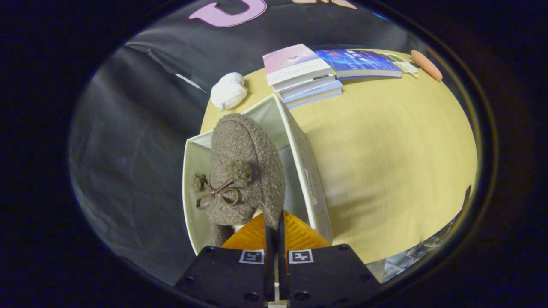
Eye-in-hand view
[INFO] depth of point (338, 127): 28.7 cm.
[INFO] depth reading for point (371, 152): 24.2 cm.
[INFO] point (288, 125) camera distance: 14.1 cm.
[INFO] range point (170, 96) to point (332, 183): 79.1 cm.
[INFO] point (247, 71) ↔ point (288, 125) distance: 72.5 cm.
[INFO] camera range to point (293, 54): 30.8 cm.
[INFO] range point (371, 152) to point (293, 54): 38.5 cm.
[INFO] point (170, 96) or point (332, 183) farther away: Point (170, 96).
